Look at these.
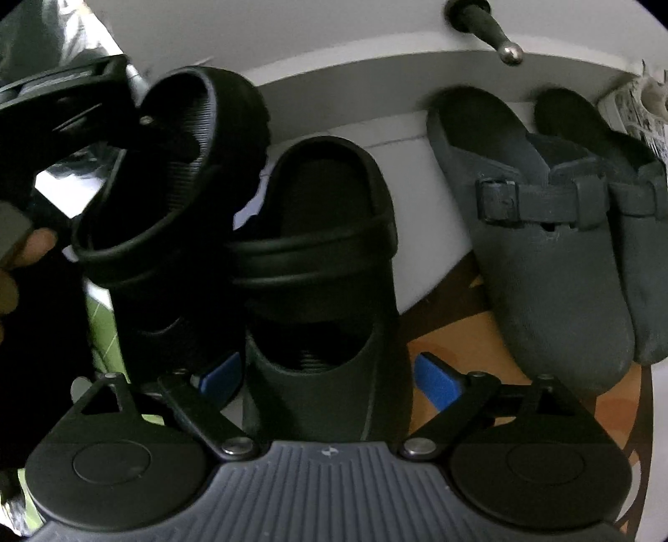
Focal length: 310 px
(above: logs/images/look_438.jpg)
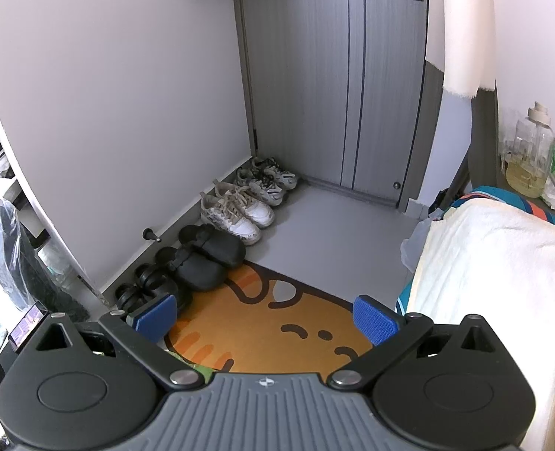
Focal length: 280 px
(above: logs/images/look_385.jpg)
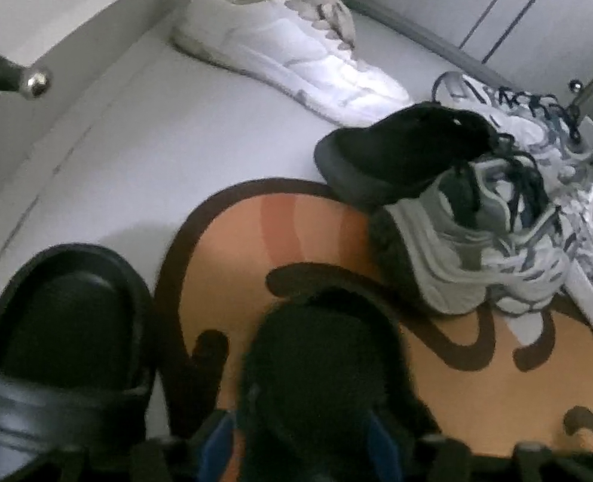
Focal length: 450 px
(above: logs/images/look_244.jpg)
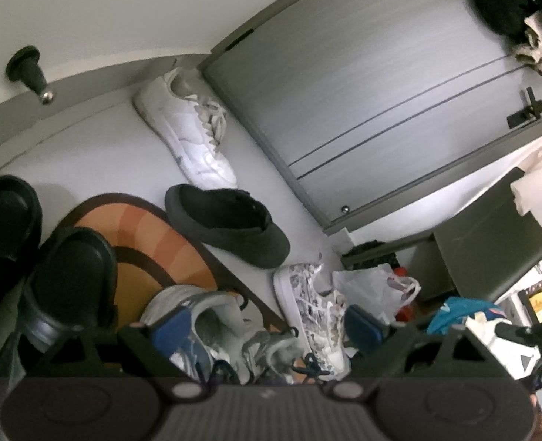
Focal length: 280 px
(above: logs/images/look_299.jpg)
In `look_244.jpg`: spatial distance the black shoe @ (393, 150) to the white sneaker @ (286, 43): 6.0 inches
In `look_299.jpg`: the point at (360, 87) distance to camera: 27.9 inches
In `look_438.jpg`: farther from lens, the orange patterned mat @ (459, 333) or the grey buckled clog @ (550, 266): the orange patterned mat
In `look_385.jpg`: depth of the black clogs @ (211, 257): 34.6 inches
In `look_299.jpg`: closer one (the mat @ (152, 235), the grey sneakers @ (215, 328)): the grey sneakers
